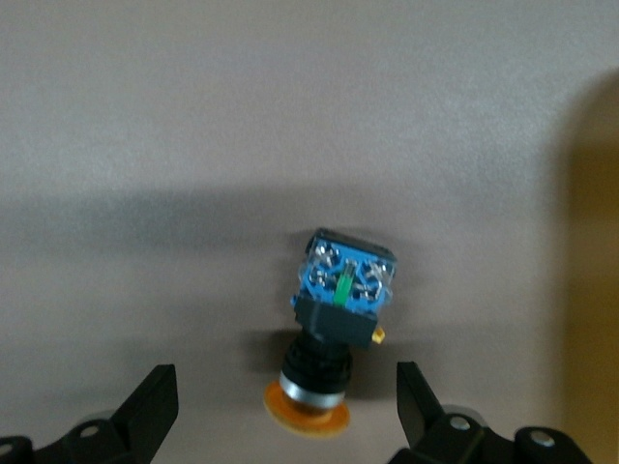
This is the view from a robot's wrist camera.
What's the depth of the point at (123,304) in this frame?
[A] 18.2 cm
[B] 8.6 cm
A
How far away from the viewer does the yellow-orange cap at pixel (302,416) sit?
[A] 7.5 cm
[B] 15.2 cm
B
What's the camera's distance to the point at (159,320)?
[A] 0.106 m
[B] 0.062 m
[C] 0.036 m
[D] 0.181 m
D
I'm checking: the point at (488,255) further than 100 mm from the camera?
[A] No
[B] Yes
B
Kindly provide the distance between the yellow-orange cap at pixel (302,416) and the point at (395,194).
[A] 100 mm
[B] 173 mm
A
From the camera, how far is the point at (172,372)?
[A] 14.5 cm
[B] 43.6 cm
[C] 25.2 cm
A
